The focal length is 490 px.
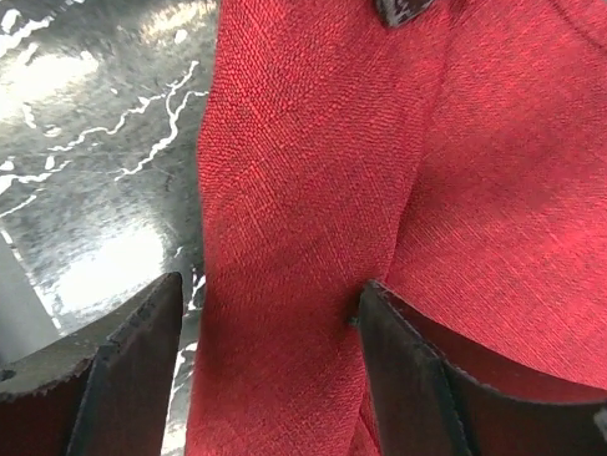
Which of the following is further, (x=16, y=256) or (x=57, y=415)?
(x=16, y=256)

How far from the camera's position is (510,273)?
173mm

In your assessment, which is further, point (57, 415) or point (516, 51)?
point (516, 51)

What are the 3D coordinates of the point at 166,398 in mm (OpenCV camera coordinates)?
(-37, 46, 128)

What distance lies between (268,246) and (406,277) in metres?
0.057

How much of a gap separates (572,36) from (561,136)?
3.1cm

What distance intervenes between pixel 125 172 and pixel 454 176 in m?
0.108

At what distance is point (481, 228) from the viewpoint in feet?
0.552

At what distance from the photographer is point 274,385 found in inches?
5.80

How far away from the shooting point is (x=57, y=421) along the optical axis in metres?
0.064

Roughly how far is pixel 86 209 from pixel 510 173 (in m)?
0.140

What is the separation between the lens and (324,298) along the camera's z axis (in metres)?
0.145

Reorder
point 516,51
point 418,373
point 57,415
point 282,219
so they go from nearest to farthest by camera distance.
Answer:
point 57,415
point 418,373
point 282,219
point 516,51

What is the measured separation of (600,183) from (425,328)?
10.3cm

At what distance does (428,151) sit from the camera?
0.528 feet

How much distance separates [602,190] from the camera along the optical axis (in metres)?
0.168

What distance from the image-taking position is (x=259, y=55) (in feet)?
0.413

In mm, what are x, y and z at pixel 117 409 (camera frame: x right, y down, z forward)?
(-35, 34, 88)

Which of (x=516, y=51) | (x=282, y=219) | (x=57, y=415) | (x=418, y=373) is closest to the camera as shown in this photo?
(x=57, y=415)

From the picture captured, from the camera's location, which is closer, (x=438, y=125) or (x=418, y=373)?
(x=418, y=373)

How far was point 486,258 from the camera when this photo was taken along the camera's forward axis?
0.171 m

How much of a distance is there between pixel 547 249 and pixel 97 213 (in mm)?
153

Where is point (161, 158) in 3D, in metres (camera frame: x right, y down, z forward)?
(-0.046, -0.022, 0.156)
